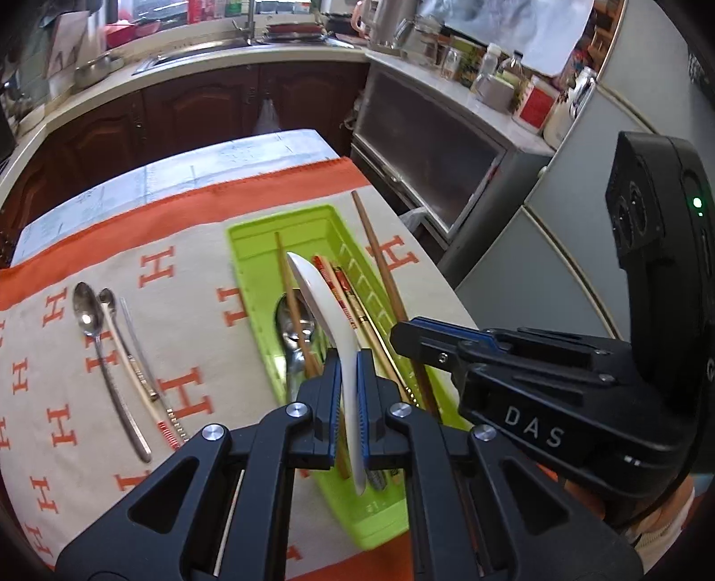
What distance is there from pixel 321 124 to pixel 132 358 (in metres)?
0.910

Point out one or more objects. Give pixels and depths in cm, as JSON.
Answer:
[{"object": "metal spoon", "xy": [291, 330], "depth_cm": 22.6}, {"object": "green utensil tray", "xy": [248, 250], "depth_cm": 26.2}, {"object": "metal chopstick", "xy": [145, 357], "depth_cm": 19.0}, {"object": "small cream-handled spoon", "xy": [125, 349], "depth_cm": 18.6}, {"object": "white ceramic spoon", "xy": [320, 299], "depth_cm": 12.9}]

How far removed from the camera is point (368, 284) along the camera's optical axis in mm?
246

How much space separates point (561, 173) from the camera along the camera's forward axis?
378 millimetres

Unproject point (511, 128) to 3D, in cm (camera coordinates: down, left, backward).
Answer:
(-34.3, -36.1, -47.1)

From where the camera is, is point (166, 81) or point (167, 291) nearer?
point (167, 291)

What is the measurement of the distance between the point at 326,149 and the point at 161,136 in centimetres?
57.4

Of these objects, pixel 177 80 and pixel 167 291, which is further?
pixel 177 80

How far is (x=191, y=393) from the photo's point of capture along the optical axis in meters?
0.185

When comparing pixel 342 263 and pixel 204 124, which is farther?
pixel 204 124

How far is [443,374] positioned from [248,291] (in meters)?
0.199

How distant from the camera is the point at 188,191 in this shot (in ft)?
1.009

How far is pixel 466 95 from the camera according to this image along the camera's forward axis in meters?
0.551

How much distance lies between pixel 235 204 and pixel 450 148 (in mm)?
519

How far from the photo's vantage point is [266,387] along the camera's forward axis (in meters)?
0.204

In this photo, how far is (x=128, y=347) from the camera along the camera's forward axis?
0.190m

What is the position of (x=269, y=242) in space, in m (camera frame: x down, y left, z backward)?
(-0.039, 0.082, -0.269)

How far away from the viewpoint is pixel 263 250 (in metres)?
0.273
